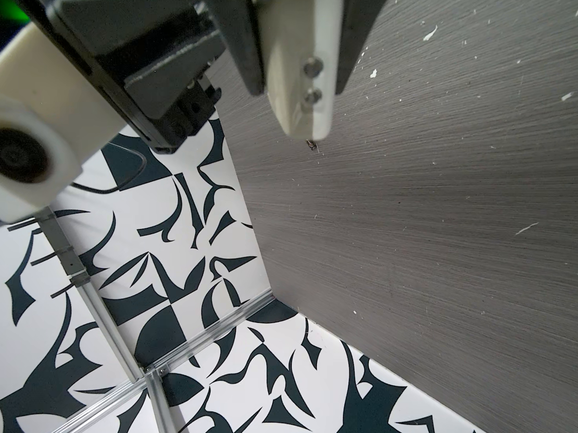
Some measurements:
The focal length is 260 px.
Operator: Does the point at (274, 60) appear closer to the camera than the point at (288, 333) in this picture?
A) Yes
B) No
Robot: A) Yes
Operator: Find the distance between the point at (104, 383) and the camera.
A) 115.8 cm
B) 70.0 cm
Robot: B) 70.0 cm
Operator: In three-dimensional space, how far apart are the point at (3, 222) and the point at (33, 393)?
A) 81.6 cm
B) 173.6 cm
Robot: A) 81.6 cm
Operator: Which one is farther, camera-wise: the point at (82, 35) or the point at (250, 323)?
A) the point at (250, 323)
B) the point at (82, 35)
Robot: A) the point at (250, 323)
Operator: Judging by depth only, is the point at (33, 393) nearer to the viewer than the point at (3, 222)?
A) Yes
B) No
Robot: B) No
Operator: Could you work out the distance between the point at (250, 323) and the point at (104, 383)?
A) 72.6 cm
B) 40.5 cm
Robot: B) 40.5 cm
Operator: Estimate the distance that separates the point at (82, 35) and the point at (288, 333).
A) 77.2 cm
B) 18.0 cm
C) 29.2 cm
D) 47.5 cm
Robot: A) 77.2 cm
